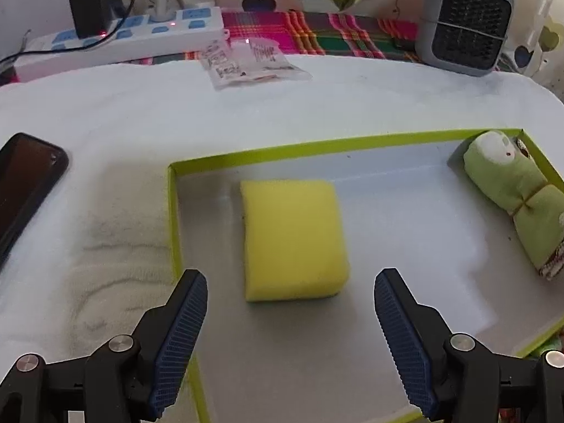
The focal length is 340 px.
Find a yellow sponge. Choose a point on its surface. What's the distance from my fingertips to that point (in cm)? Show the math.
Where the fingertips would meet: pixel (288, 276), depth ≈ 13.1 cm
Yellow sponge: pixel (294, 242), depth ≈ 15.6 cm
Forward = object depth − fingertip depth = 15.6 − 13.1 = 2.5 cm
Right of the fingertips ≈ 0.3 cm
Down from the fingertips ≈ -1.0 cm
Distance = √(forward² + right² + down²) = √(2.5² + 0.3² + (-1.0)²) = 2.7 cm
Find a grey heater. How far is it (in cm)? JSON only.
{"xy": [466, 10], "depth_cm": 31.2}
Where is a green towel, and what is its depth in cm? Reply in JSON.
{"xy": [500, 164], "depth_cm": 20.1}
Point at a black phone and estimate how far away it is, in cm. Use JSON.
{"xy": [9, 192], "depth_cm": 17.1}
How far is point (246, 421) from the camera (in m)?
0.13
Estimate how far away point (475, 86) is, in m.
0.35
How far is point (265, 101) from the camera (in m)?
0.27
